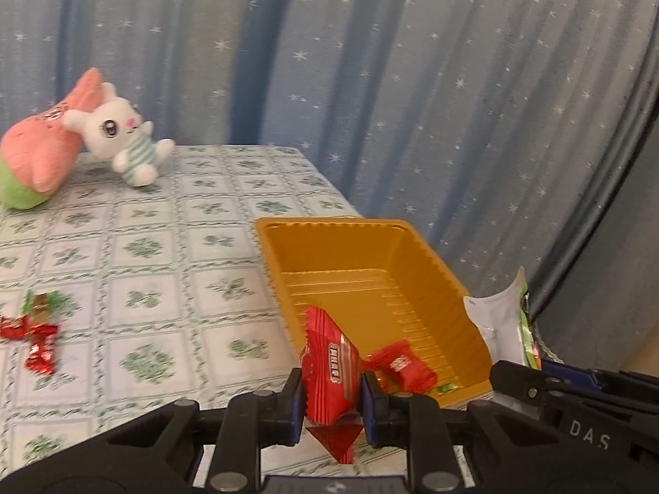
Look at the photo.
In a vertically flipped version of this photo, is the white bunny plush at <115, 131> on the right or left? left
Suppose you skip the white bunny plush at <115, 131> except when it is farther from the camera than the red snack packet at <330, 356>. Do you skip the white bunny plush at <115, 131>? no
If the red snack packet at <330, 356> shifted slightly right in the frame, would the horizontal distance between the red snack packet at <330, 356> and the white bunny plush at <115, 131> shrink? no
